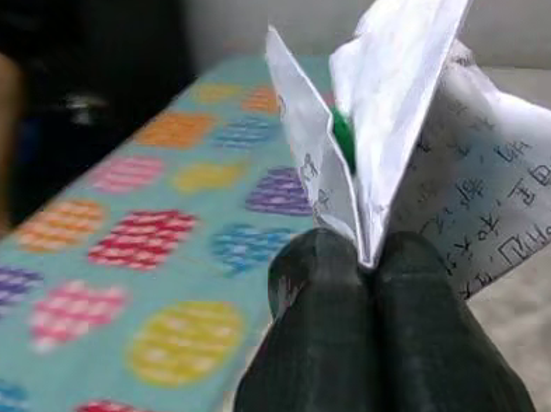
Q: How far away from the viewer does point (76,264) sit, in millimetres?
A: Approx. 792 mm.
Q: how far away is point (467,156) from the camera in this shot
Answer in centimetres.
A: Approx. 10.8 cm.
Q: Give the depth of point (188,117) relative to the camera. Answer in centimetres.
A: Approx. 113.6 cm.
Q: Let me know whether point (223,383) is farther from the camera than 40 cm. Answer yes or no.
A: Yes.
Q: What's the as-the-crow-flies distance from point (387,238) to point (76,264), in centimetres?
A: Approx. 76.1 cm.
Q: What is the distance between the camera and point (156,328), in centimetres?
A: Approx. 66.4 cm.
